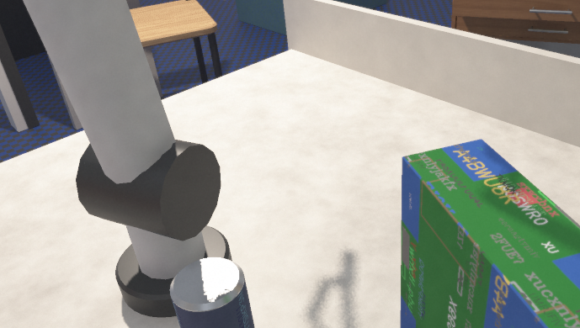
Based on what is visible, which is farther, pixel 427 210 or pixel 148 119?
pixel 148 119

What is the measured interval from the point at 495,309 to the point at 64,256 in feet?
2.065

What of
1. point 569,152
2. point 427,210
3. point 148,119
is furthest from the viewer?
point 569,152

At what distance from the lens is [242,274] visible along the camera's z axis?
49.7 cm

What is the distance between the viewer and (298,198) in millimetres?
790

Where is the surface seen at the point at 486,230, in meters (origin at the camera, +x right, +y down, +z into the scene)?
(0.092, 0.031, 0.255)

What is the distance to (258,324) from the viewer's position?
1.973 feet

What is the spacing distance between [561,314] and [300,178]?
0.632m

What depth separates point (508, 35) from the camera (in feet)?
6.706

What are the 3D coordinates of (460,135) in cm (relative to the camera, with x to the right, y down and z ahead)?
(27.7, -4.6, 89.1)

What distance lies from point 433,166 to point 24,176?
80.2cm

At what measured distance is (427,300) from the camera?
326 mm

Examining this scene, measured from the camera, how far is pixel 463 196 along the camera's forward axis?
0.279 m

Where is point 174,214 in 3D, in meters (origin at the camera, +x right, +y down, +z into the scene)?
(-0.115, 0.050, 0.559)

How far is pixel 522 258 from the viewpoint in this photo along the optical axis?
0.777ft

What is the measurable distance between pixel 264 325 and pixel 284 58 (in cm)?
77.2

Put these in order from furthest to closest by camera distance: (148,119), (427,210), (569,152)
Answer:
1. (569,152)
2. (148,119)
3. (427,210)

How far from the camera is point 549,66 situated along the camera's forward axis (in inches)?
32.03

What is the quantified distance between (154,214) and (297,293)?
193 mm

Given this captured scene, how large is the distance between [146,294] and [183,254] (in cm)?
5.8

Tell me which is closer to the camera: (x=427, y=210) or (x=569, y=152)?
(x=427, y=210)

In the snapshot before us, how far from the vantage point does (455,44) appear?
92.9 cm
